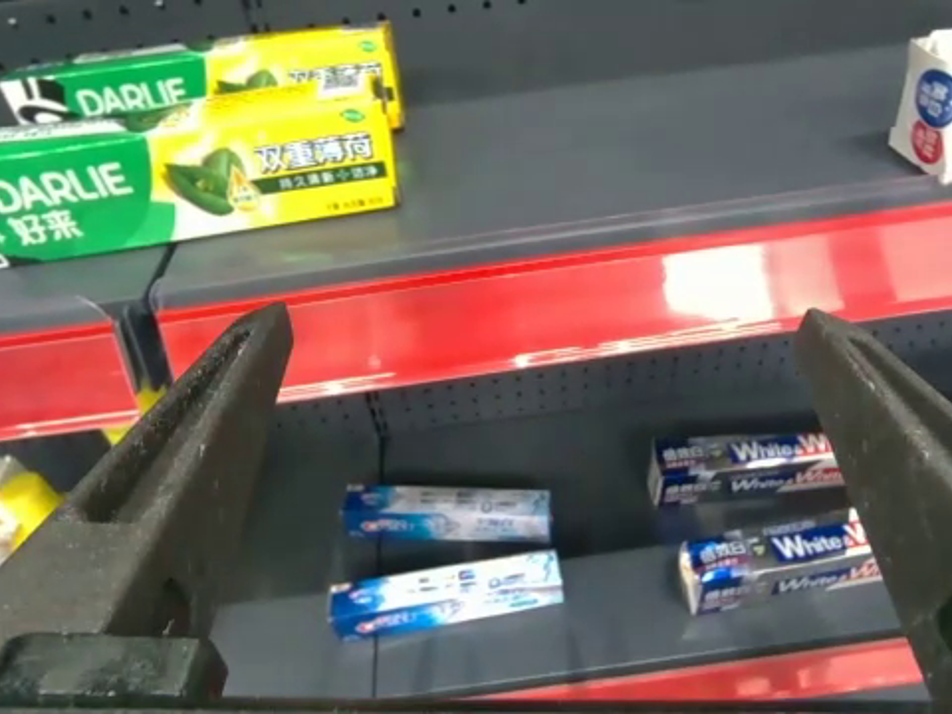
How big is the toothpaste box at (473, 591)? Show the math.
Actual size ~ 21.1 cm
Edge pixels: (329, 616), (560, 577)
Apparent size = sqrt((560 - 329)**2 + (616 - 577)**2) = 234 px
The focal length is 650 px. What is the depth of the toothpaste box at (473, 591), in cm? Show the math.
Depth = focal length * actual size / apparent size = 650 * 21.1 / 234 = 58.6 cm
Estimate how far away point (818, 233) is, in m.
0.240
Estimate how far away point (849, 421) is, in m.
0.110
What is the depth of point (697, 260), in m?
0.245
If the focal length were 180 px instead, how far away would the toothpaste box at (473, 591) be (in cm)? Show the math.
Depth = focal length * actual size / apparent size = 180 * 21.1 / 234 = 16.2 cm
